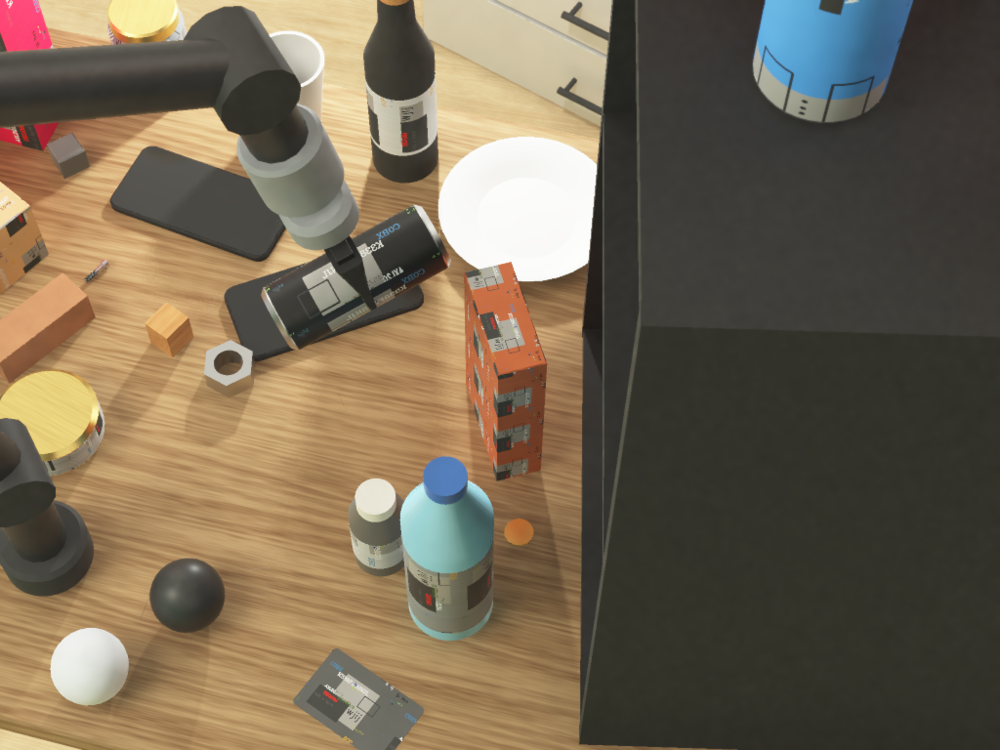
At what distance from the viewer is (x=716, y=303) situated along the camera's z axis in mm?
772

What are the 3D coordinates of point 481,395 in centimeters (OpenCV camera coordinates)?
(-1.4, 1.6, 134.4)

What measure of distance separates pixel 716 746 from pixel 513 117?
1.490 meters

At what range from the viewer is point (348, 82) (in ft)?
8.599

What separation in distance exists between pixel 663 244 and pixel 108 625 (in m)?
0.696

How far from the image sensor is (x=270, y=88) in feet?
3.348

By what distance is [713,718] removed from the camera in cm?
121.0

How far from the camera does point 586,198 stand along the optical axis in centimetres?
151.3

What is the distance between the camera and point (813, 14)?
762 mm

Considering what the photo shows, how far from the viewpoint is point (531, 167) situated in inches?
60.33

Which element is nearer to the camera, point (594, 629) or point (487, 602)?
point (594, 629)

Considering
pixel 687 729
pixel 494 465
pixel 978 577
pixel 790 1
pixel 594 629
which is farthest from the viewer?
pixel 494 465

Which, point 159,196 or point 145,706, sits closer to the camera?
point 145,706

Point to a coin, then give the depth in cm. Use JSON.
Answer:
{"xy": [519, 532], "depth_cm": 135.5}

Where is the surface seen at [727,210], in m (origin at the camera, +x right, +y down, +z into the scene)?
(0.107, -0.077, 0.799)

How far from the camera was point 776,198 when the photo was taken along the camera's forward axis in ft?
2.632

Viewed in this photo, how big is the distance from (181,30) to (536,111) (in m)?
1.132

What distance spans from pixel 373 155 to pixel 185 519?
380 mm

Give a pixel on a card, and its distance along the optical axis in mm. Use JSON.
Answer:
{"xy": [357, 704], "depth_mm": 1283}
